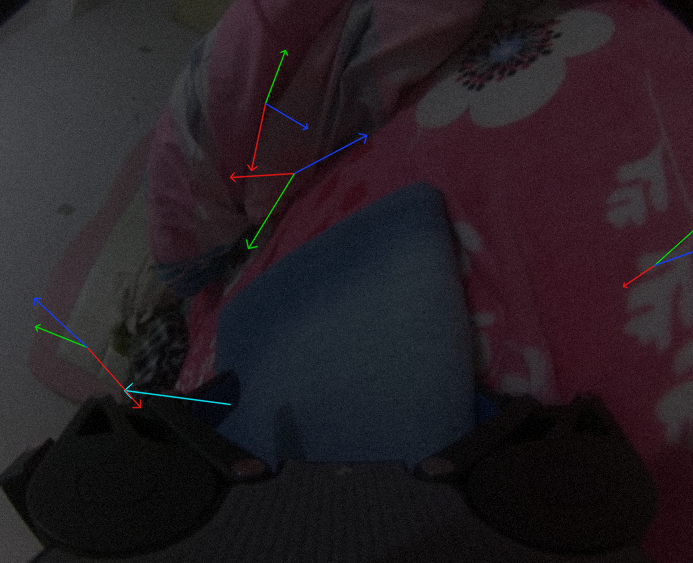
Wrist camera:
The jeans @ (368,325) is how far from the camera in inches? 6.4 in
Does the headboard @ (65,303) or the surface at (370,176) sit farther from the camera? the headboard @ (65,303)
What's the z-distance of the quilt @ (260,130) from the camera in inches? 15.9 in
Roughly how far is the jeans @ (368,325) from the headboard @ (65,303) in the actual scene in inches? 50.5 in
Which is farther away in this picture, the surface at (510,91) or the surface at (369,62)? the surface at (369,62)
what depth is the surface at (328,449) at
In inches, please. 5.1 in
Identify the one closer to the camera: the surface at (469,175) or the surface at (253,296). the surface at (469,175)
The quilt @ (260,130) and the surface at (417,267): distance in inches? 14.3 in
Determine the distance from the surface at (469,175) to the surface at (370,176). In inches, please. 6.5 in
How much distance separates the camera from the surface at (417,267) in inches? 6.3 in
